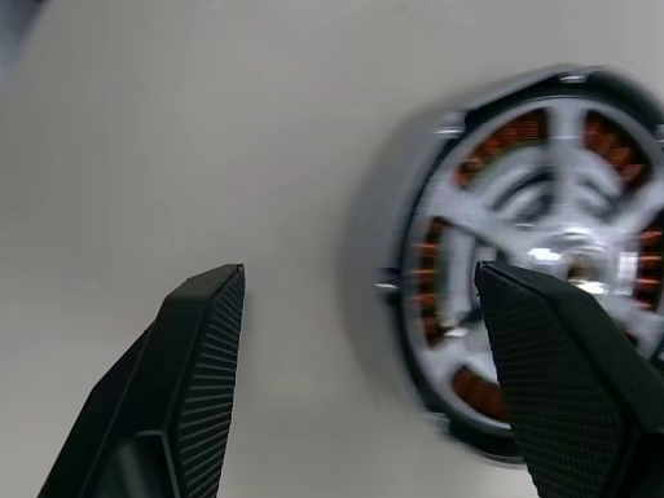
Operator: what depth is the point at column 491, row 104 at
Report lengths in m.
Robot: 0.107 m
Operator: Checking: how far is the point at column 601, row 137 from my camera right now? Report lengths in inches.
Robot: 4.6 in
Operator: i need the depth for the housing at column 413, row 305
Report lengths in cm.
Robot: 10.9 cm
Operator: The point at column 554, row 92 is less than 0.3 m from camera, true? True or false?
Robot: True
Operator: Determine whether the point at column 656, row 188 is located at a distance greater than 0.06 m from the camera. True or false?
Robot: True
